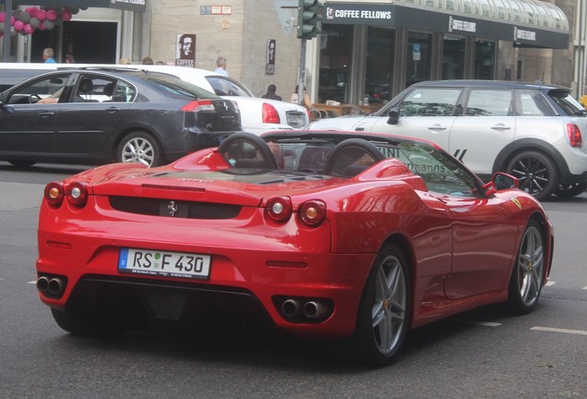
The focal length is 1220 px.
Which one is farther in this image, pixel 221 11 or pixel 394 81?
pixel 394 81

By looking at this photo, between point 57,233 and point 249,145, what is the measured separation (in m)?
1.44

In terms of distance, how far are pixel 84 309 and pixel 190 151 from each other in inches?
418

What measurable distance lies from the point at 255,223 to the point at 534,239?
2.93m

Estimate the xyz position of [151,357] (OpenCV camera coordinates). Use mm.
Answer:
(-697, 778, 5977)

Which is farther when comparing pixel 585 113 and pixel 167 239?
pixel 585 113

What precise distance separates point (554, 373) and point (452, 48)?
35931mm

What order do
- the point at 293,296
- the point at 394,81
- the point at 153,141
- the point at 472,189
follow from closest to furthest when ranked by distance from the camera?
the point at 293,296, the point at 472,189, the point at 153,141, the point at 394,81

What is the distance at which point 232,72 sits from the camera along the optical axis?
31.3 m

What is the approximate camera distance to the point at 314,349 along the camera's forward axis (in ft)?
20.5

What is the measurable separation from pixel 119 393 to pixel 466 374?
1.69 metres

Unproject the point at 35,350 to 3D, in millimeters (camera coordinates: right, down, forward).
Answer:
(-1291, 755, 6082)

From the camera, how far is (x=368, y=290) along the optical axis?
5672 mm

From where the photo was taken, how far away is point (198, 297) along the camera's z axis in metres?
5.63

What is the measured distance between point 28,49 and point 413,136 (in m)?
18.1

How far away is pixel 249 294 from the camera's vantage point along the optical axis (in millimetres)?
5504

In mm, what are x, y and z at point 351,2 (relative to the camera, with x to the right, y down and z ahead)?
(1495, -5108, 31500)

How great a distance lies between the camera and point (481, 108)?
56.5ft

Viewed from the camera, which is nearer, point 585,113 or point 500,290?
point 500,290

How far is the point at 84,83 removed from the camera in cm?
1736

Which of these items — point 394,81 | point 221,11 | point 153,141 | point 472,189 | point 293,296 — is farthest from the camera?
point 394,81

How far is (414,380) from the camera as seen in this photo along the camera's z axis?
5641 mm

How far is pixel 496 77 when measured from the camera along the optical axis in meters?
44.7
